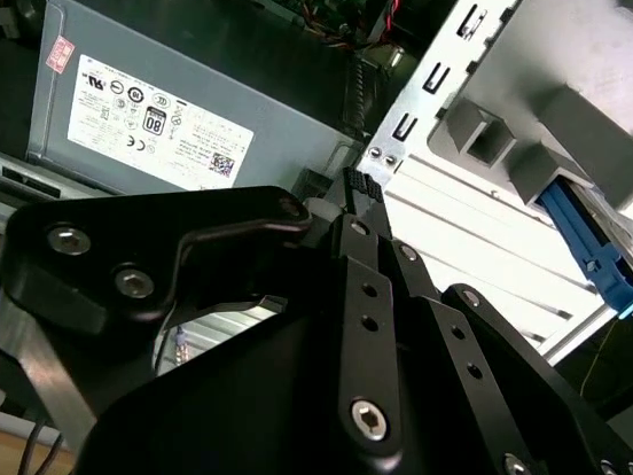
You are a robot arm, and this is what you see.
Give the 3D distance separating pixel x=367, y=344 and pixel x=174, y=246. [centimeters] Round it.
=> 4 cm
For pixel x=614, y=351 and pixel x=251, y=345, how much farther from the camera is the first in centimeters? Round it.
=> 152 cm
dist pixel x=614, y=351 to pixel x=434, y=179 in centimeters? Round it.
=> 163 cm
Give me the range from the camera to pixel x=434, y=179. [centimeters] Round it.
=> 38 cm
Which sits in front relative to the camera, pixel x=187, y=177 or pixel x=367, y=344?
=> Pixel x=367, y=344
